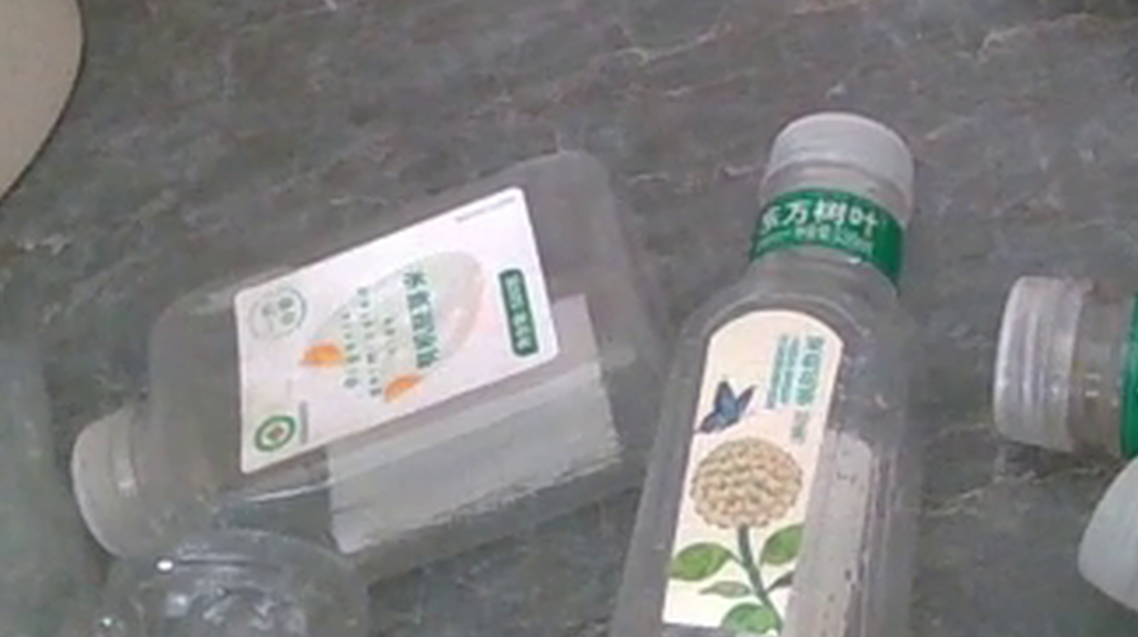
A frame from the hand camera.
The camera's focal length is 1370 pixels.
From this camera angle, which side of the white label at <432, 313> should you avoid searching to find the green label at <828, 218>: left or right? left
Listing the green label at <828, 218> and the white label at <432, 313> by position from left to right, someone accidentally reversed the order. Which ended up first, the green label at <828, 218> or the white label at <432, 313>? the green label
